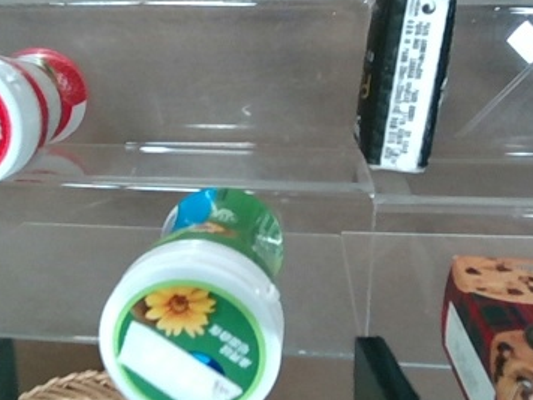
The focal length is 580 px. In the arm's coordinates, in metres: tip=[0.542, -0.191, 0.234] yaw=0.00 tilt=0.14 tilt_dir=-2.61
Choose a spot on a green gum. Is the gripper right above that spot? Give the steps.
Green gum: pixel (192, 327)
Where the gripper would land: (194, 322)
Gap right in the image ≈ -0.001 m
Gap up in the image ≈ -0.001 m
Image right, in the arm's axes = (cos(yaw), sin(yaw)) = (cos(0.00), sin(0.00)) = (1.000, 0.000)
Image up, in the arm's axes = (-sin(yaw), cos(yaw)) = (0.000, 1.000)
Move = gap right · image right + gap up · image up = -0.001 · (1.000, 0.000) + (-0.001) · (0.000, 1.000) = (-0.001, -0.001) m
Goal = tip + move = (0.542, -0.191) + (-0.001, -0.001) = (0.541, -0.192) m
Distance to move = √((-0.001)² + (-0.001)²) = 0.001 m
Lined up (within 0.02 m)? 0.001 < 0.02, so yes
